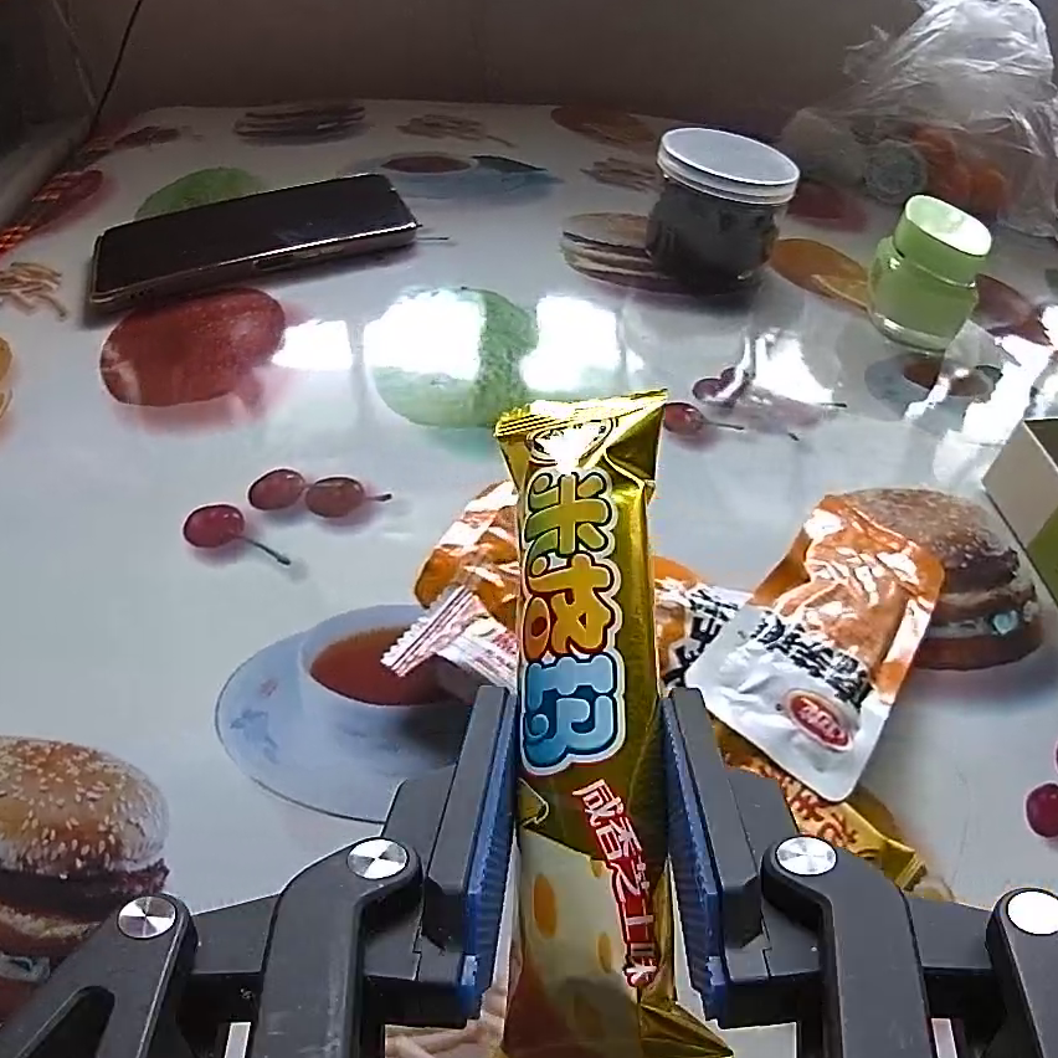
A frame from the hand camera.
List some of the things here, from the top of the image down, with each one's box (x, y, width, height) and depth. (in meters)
jar with white lid: [646, 127, 154, 167]; 0.345 m
black smartphone: [87, 174, 331, 138]; 0.319 m
green jar: [869, 195, 122, 160]; 0.335 m
orange snack packet: [384, 481, 362, 206]; 0.223 m
orange snack packet: [687, 494, 257, 308]; 0.203 m

